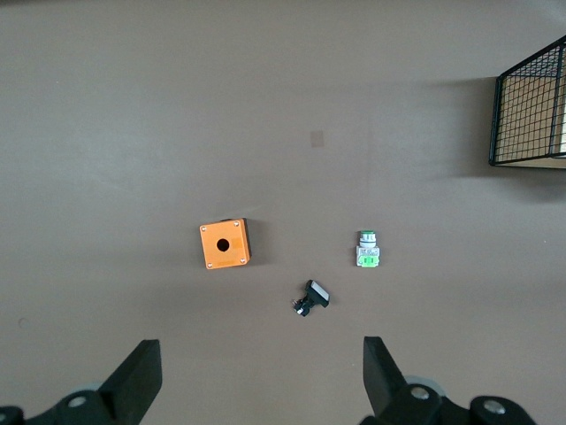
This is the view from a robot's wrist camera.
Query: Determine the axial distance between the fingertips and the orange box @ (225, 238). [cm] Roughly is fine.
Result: 42 cm
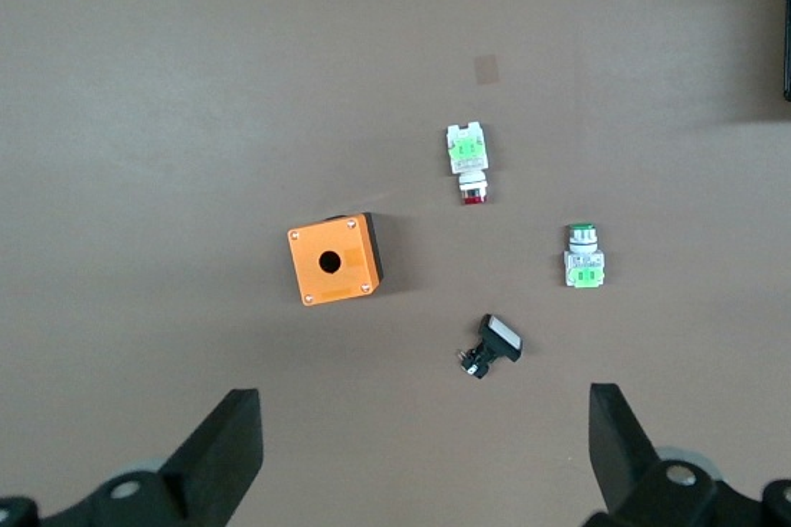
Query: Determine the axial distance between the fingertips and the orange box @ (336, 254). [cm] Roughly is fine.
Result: 38 cm
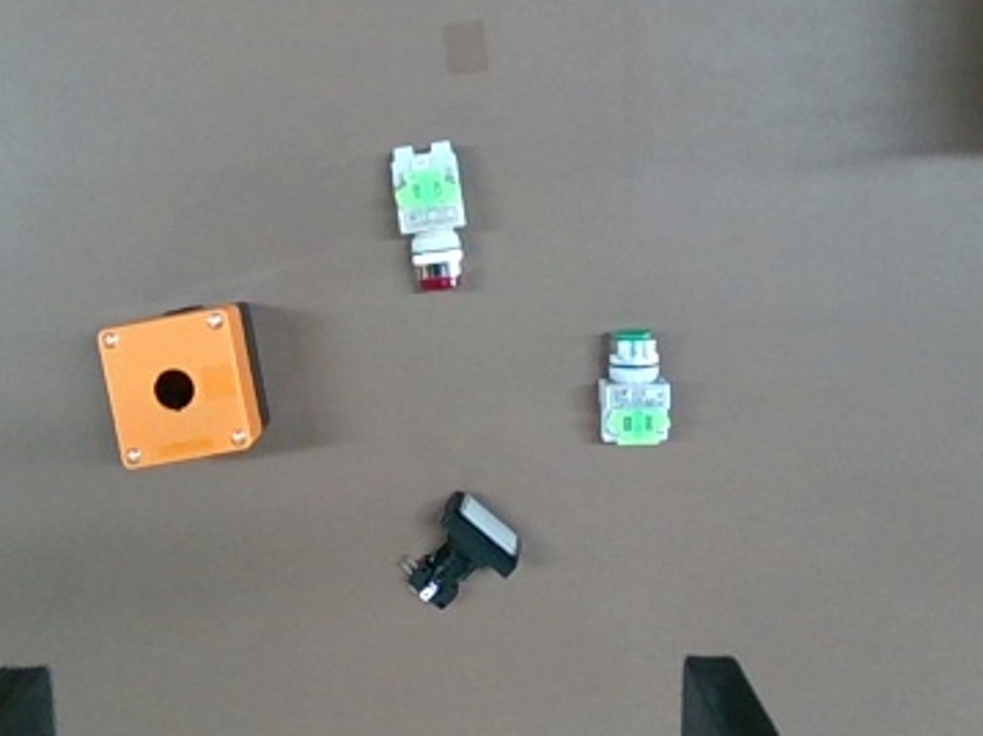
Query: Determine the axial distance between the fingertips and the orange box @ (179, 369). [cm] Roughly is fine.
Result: 40 cm
